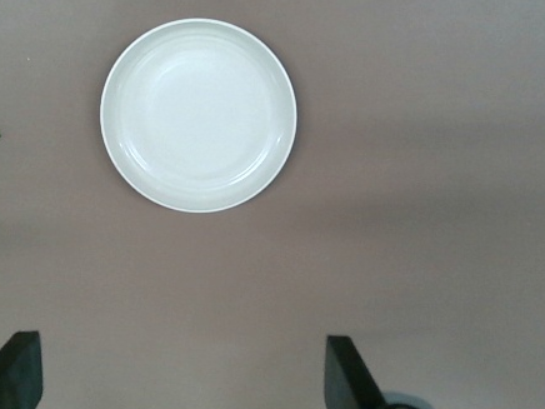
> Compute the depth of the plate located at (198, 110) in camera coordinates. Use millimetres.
509
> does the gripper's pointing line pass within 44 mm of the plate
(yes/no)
No
